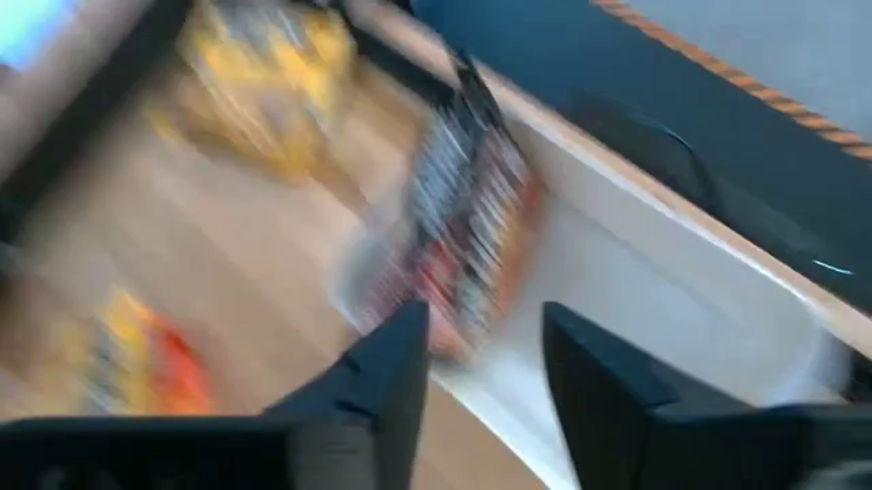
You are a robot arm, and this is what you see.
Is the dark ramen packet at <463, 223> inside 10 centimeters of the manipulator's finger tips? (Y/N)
Y
